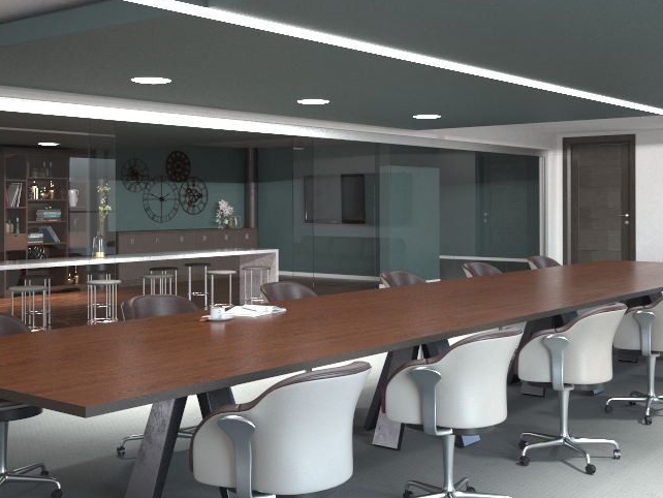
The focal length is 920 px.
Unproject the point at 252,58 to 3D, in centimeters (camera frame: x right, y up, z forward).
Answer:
(-43, 104, 497)

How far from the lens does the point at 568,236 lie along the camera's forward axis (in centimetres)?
1256

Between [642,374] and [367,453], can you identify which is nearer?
[367,453]

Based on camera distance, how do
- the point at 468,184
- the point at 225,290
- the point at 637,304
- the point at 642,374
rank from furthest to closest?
1. the point at 225,290
2. the point at 468,184
3. the point at 637,304
4. the point at 642,374

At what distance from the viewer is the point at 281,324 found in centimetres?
405

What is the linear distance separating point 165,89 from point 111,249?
1.41 m

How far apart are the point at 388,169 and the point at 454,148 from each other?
1329 millimetres

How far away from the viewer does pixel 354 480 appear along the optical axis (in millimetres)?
4153

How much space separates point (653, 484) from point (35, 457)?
292 centimetres

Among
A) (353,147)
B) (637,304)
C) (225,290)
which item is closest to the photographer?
(637,304)

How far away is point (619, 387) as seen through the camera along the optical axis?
6.13m

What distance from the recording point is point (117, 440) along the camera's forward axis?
4.90m

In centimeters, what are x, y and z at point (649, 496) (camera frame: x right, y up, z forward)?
(134, -104, 389)

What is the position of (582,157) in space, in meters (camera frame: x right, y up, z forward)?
(3.45, 1.25, 12.41)

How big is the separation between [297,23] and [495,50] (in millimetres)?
1211

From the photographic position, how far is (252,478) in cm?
272

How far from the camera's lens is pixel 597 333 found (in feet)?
13.8

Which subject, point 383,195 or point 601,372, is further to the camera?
point 383,195

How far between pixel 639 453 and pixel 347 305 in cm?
163

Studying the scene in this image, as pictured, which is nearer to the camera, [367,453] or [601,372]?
[601,372]

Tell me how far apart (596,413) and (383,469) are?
1701mm

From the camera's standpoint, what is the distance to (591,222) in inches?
488

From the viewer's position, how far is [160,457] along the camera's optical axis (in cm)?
346
